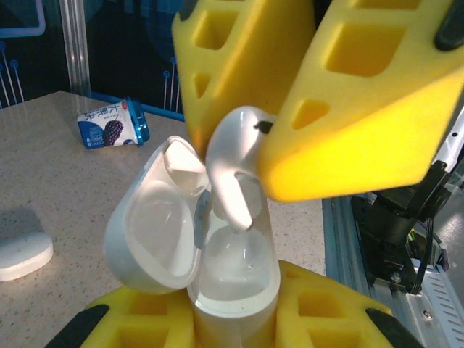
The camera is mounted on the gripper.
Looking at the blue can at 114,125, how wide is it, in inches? 2.9
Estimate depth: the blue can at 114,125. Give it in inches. 20.1
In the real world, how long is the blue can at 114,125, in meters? 0.115
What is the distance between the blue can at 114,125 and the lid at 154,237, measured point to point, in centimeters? 50.3
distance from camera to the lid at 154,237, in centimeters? 5.9
